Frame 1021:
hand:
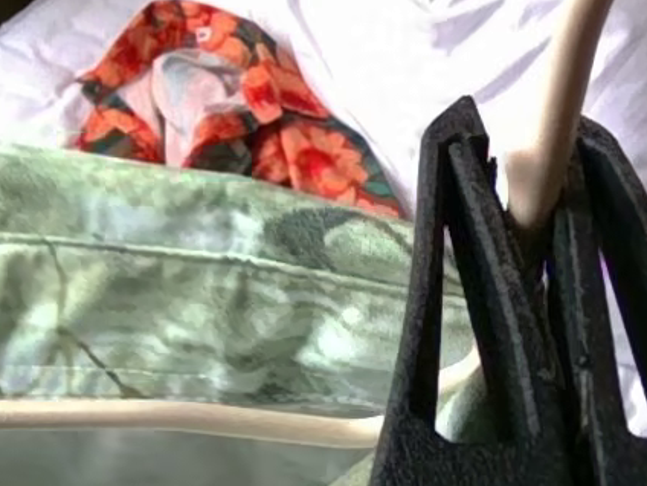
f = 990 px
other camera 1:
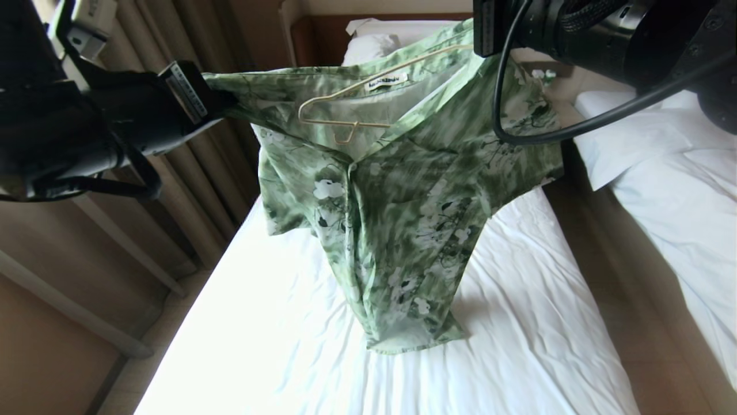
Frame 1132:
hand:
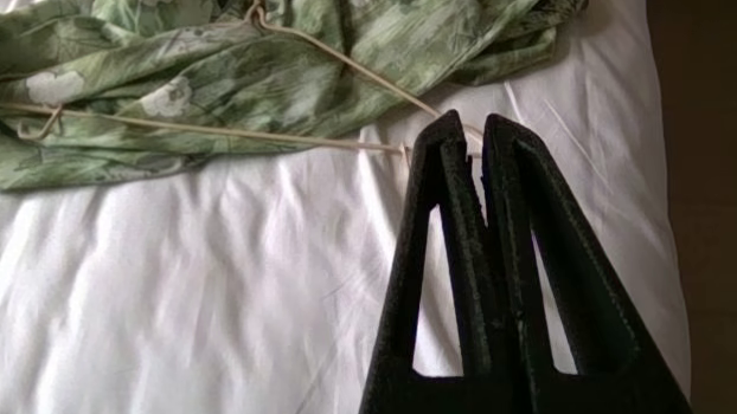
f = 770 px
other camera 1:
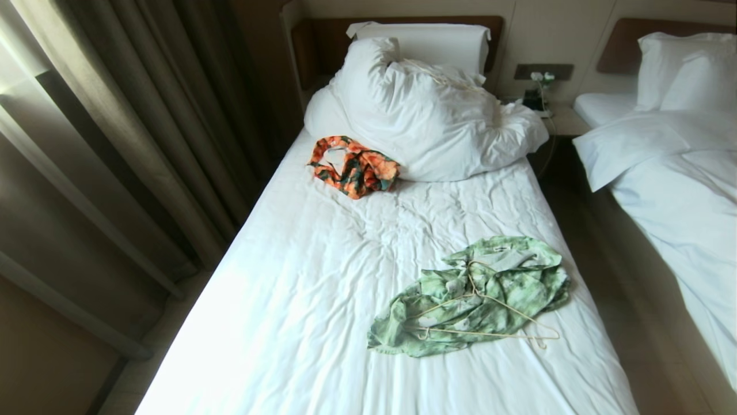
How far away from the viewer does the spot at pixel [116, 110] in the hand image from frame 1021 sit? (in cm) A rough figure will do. Roughly 110 cm
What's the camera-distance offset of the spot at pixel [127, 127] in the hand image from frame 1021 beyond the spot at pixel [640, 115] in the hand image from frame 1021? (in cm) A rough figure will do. Roughly 21 cm
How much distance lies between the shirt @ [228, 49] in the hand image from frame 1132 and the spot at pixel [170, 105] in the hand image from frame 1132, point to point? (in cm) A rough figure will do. Roughly 6 cm
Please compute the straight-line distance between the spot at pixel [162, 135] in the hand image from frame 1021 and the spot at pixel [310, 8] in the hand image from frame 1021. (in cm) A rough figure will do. Roughly 21 cm
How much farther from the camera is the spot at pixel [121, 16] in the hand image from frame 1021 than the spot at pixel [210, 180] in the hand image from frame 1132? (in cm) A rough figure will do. 64 cm
